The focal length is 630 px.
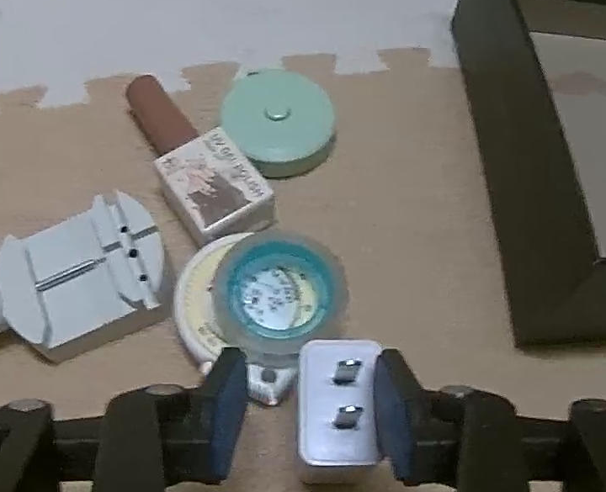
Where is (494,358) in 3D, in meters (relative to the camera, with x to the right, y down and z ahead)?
(0.070, 0.042, 0.222)

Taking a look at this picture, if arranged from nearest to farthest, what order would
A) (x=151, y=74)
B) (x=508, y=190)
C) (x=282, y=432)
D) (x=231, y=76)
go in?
(x=282, y=432) → (x=508, y=190) → (x=151, y=74) → (x=231, y=76)

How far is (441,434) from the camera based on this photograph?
10.4 centimetres

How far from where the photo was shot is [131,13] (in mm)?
303

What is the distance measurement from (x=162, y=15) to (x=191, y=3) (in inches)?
0.68

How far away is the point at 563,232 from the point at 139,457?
14.8 cm

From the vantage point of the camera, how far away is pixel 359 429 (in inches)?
6.14

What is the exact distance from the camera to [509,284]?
0.23 meters

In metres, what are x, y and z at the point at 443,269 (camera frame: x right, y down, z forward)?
(0.054, 0.009, 0.240)

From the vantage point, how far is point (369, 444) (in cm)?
15.4

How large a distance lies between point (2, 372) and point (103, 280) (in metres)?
0.05

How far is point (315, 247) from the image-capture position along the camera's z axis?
207 mm

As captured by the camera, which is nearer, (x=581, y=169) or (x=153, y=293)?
(x=153, y=293)

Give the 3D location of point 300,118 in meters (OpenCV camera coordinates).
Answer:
(-0.001, -0.052, 0.255)

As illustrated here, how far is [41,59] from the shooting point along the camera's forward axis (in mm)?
285

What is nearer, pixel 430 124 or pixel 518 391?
pixel 518 391

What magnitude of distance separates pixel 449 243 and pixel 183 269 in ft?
0.34

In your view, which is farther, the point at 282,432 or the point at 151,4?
the point at 151,4

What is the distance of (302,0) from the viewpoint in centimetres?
31.1

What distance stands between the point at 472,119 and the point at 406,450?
20.1 centimetres

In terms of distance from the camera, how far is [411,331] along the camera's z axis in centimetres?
22.7

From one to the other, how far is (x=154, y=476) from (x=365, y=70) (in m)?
0.24

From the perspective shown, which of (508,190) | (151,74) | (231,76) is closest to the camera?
(508,190)
